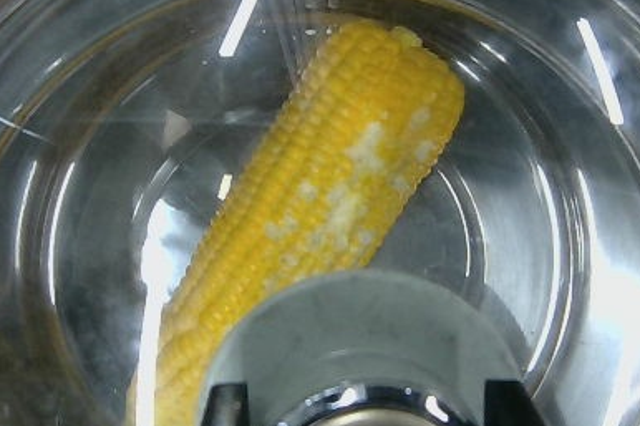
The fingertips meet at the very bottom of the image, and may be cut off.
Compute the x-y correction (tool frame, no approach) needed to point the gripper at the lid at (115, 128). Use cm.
left by 8.1 and up by 5.1
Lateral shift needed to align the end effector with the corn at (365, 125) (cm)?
right by 0.5
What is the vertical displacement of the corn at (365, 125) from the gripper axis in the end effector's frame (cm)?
up by 5.6
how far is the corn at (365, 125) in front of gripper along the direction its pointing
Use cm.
7.8
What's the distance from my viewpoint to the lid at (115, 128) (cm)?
27.3
